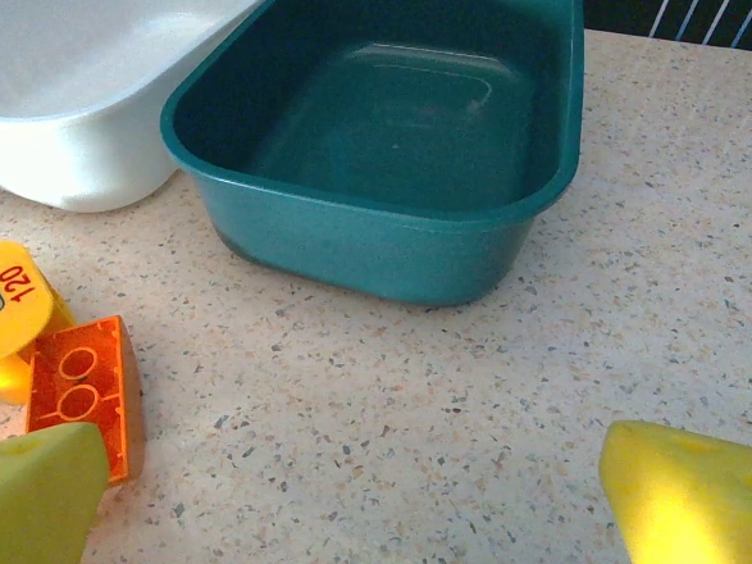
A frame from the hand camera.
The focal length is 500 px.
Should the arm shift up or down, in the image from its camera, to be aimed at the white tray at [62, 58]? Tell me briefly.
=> Up in the wrist-cam view.
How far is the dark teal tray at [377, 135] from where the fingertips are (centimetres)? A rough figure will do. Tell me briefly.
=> Around 23 cm to the dark teal tray at [377, 135].
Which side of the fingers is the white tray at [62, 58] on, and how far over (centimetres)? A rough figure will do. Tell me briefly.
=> Just about 19 cm to the left.
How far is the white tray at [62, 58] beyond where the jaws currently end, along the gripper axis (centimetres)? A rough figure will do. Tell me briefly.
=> Roughly 29 cm ahead of the tips.
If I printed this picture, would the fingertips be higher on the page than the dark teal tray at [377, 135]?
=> No.
